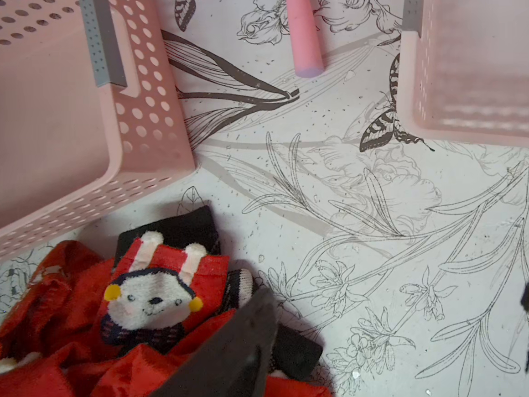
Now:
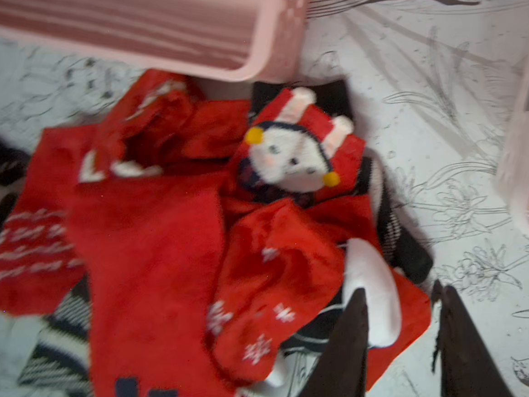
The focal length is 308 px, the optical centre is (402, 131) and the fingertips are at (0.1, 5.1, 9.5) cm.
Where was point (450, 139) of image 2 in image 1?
[307, 224]
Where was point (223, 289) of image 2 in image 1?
out of view
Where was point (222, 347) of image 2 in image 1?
out of view
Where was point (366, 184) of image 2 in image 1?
[237, 296]
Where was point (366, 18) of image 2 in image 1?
[212, 148]
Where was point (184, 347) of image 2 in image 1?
out of view
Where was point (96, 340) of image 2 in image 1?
out of view
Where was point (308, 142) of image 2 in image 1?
[167, 278]
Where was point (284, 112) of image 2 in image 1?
[135, 260]
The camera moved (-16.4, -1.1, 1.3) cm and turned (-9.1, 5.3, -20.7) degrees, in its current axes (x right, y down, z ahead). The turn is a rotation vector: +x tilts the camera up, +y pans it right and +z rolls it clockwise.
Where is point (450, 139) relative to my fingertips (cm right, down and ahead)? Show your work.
In image 1: (307, 224)
Lens distortion: small
Corrected for the turn = (307, 224) rotated by (9.1, -5.3, 20.7) degrees = (260, 131)
Shift in x = 260 - 450 = -190 px
Pixels from centre = 260 - 402 = -142 px
Depth = (focal length * move right - pixels from centre * move ahead) / shift = (308 * (-16.4) - (-142) * 1.3) / (-190) = (-5051.2 - (-184.6)) / (-190) = -4866.6 / (-190) = 25.6 cm
Right of the camera = (x - centre x) * depth / focal length = (450 - 402) * 25.6 / 308 = 4.0 cm
Down from the camera = (y - centre y) * depth / focal length = (139 - 131) * 25.6 / 308 = 0.7 cm
Offset = (right, down, depth) - fingertips = (4.0, 0.7, 25.6) - (0.1, 5.1, 9.5) = (3.9, -4.4, 16.1) cm
Is that point where the fingertips would close? no
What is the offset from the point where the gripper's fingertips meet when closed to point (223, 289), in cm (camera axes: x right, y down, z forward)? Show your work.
In image 1: out of view, so can't triangulate
Estimated depth: about 17.9 cm
Right of the camera: about -10.4 cm
Down from the camera: about 8.6 cm
Offset = (right, down, depth) - fingertips = (-10.4, 8.6, 17.9) - (0.1, 5.1, 9.5) = (-10.5, 3.5, 8.4) cm
Is that point where the fingertips would close? no
